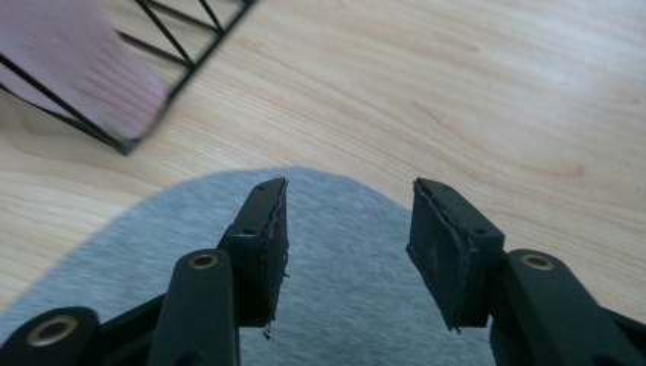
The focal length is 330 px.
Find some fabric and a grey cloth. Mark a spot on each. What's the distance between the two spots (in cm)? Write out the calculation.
Fabric: at (61, 41), depth ≈ 13.5 cm
Grey cloth: at (357, 316), depth ≈ 14.5 cm
Gap in the image plane ≈ 16.9 cm
Depth gap = 14.5 - 13.5 = 1.0 cm
Straight-line distance = √(gap in the image plane² + depth gap²) = √(16.9² + 1.0²) = 16.9 cm
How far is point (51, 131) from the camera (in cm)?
18.1
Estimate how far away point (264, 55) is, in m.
0.204
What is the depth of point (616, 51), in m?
0.211
